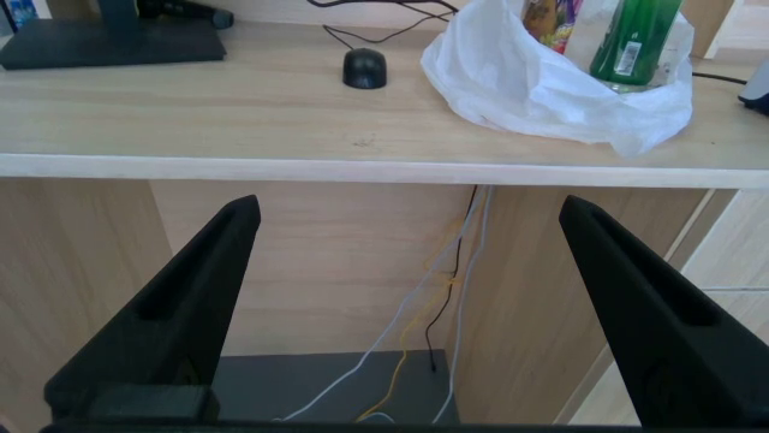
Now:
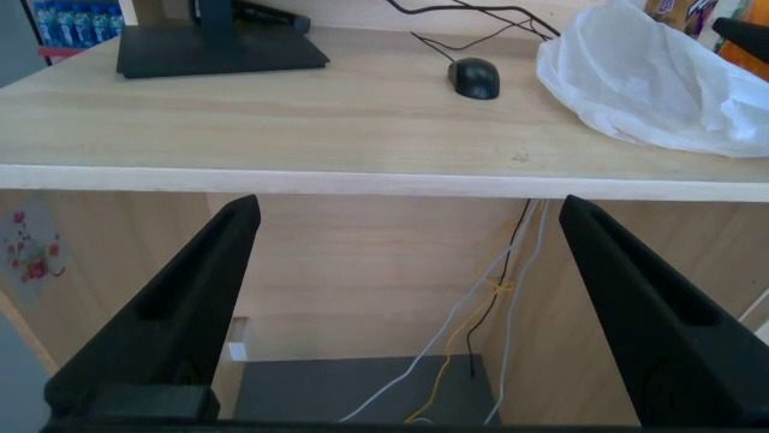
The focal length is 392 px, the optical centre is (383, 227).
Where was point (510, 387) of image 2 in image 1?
[463, 383]
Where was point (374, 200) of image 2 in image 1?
[318, 194]
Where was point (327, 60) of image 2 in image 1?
[224, 52]
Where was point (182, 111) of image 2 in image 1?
[49, 100]
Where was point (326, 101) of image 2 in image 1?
[202, 91]
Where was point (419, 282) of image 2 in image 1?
[373, 276]
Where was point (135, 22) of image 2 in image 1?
[48, 15]
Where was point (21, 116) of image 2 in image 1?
out of view
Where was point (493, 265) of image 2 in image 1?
[443, 260]
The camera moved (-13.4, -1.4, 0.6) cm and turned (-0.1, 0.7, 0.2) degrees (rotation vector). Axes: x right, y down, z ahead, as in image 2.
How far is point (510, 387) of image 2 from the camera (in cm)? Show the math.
Same point in image 1: (463, 383)
Lens distortion: small
With the camera's turn undone = (463, 383) rotated by (0.1, -0.7, -0.2) degrees = (459, 382)
Disparity in x = 459 − 510 = -51 px
Pixels from centre = 459 − 383 = 76 px
Depth = (focal length × move right − pixels from centre × move ahead) ÷ disparity = (392 × (-13.4) − 76 × 0.6) ÷ (-51) = (-5252.8 − 45.6) ÷ (-51) = -5298.4 ÷ (-51) = 103.9 cm
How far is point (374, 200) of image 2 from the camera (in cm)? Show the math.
Same point in image 1: (318, 194)
Lens distortion: small
With the camera's turn undone = (318, 194) rotated by (0.1, -0.7, -0.2) degrees = (313, 193)
Disparity in x = 313 − 374 = -61 px
Pixels from centre = 313 − 383 = -70 px
Depth = (focal length × move right − pixels from centre × move ahead) ÷ disparity = (392 × (-13.4) − (-70) × 0.6) ÷ (-61) = (-5252.8 − (-42)) ÷ (-61) = -5210.8 ÷ (-61) = 85.4 cm
